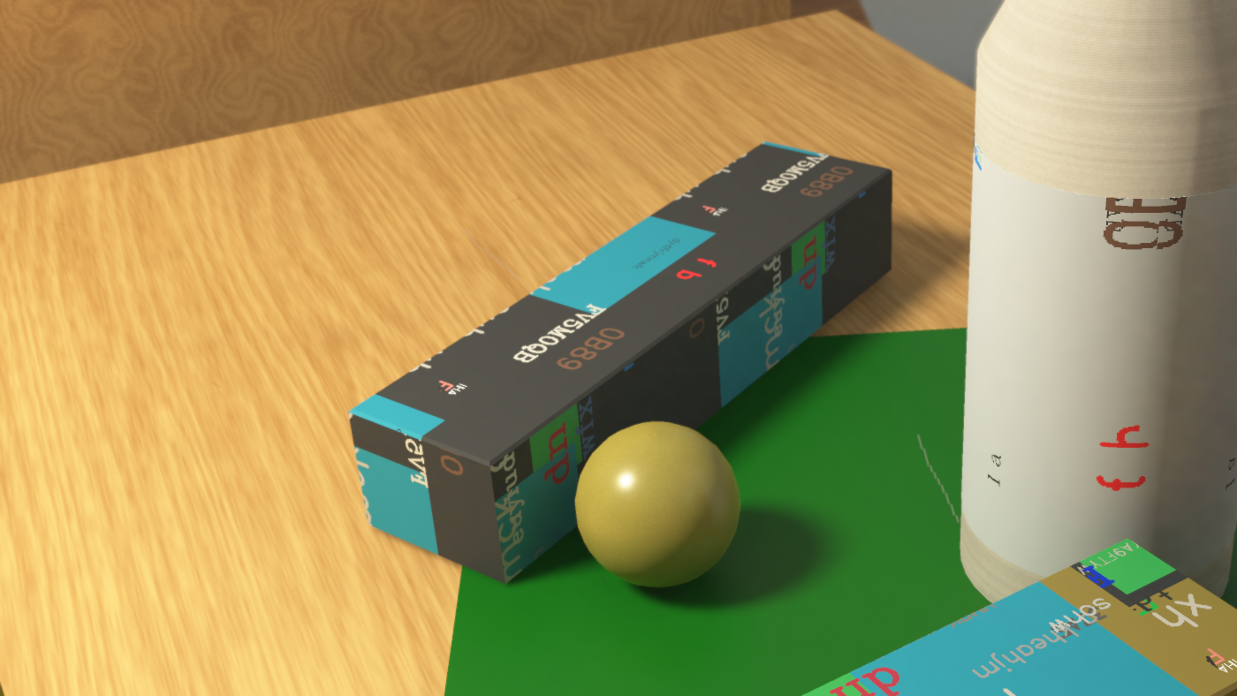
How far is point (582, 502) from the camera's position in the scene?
0.405 metres

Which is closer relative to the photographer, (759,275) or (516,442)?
(516,442)

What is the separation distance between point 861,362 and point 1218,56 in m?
0.193

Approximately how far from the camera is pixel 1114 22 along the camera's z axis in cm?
32.6

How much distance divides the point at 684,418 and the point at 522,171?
201mm

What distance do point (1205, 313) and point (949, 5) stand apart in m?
2.524

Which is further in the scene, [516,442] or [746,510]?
[746,510]

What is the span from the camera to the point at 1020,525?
38.5 centimetres

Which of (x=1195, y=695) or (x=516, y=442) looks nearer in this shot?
(x=1195, y=695)

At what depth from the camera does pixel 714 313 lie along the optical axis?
46.8 centimetres

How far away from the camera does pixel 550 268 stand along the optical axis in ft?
1.879

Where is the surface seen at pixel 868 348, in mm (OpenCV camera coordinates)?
(75, 0, 509)

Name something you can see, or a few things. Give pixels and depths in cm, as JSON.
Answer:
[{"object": "box", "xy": [618, 353], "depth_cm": 44.4}]

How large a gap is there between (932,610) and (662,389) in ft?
0.319

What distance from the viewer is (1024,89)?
33.7cm

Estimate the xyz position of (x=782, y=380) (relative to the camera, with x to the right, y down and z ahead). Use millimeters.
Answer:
(48, 9, 497)

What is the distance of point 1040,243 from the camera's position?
1.144 ft

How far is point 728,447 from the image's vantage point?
0.469m
